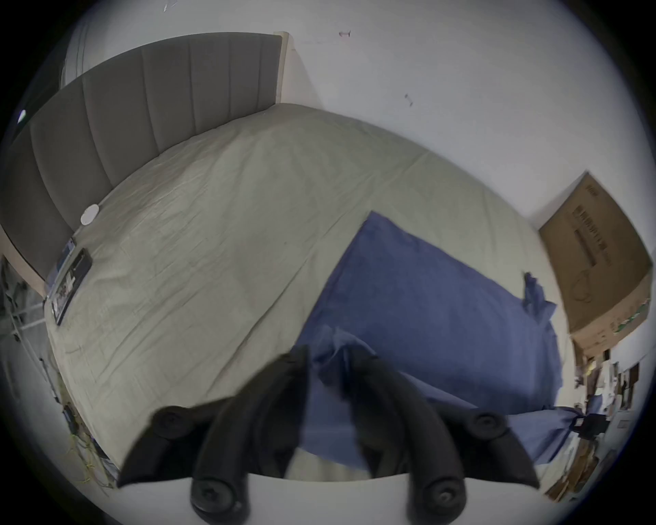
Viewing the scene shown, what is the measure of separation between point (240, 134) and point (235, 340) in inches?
21.41

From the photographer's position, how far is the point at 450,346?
0.704 ft

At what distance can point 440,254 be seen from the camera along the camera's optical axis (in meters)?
0.304

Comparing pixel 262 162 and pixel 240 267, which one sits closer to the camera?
pixel 240 267

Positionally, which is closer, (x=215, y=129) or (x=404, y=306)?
(x=404, y=306)

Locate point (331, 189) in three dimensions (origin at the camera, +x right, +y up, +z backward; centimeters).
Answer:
(0.7, 13.8, -34.5)

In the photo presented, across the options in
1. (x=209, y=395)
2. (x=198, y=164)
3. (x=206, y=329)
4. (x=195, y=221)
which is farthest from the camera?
(x=198, y=164)

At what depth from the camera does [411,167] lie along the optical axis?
484mm

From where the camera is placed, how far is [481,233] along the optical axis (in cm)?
38.0

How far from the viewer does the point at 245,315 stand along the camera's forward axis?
0.198 m

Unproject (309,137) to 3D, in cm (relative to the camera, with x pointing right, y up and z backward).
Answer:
(-5.5, 35.7, -47.4)

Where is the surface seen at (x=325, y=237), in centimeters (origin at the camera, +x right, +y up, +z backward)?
(-0.5, 3.7, -27.6)

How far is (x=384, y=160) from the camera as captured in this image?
1.538ft

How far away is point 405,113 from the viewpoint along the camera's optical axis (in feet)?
1.995

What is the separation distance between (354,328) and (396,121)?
0.847m

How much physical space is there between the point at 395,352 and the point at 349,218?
0.690 ft

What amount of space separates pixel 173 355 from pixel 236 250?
15.5 cm

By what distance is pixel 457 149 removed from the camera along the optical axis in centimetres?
61.4

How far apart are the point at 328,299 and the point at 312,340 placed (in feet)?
0.173

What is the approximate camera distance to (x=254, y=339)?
0.186 m

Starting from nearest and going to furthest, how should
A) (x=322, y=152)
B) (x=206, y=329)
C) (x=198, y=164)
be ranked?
(x=206, y=329) < (x=198, y=164) < (x=322, y=152)

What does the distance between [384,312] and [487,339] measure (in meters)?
0.195

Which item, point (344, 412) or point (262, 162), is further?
point (262, 162)
